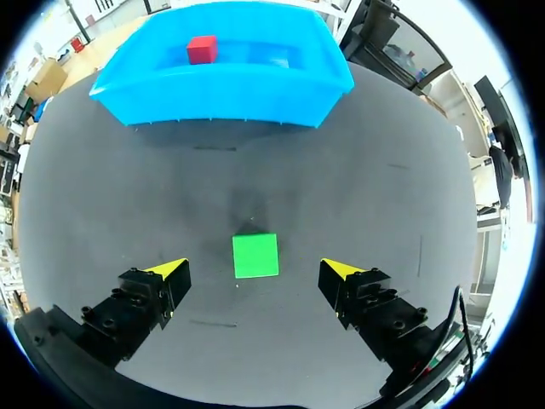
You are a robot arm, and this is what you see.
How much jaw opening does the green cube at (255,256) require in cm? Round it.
Somewhere near 3 cm.

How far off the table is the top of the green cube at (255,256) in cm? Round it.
Its top is 3 cm up.

